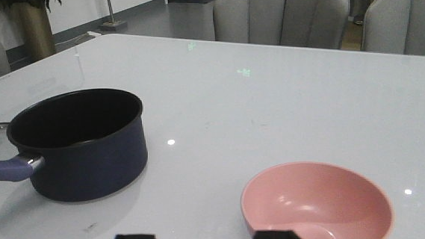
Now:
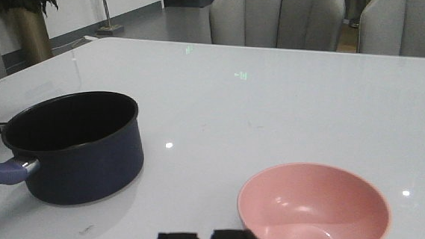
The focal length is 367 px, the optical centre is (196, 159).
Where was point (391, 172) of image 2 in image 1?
[395, 172]
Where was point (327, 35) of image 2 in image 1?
[331, 33]
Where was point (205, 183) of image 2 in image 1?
[208, 181]
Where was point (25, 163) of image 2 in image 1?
[30, 160]
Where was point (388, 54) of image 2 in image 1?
[392, 52]
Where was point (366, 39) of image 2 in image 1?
[370, 37]
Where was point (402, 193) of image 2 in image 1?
[405, 191]
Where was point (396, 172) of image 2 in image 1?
[399, 172]
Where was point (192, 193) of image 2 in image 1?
[195, 191]
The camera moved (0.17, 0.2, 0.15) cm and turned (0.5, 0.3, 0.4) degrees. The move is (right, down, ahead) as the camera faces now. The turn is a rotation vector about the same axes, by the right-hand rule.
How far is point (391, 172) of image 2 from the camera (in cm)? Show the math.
In image 1: (395, 172)
Lens distortion: small
With the camera's turn undone = (395, 172) rotated by (-0.5, -0.3, -0.4) degrees = (393, 174)
Disparity in x = 393 - 391 = 2 px, too small to triangulate
Estimated depth ≈ 47.5 cm
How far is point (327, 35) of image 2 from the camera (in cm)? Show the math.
In image 1: (331, 33)
Lens distortion: small
With the camera's turn undone = (331, 33) rotated by (-0.5, -0.3, -0.4) degrees = (328, 36)
Disparity in x = 328 - 327 = 1 px, too small to triangulate
Estimated depth ≈ 121.2 cm
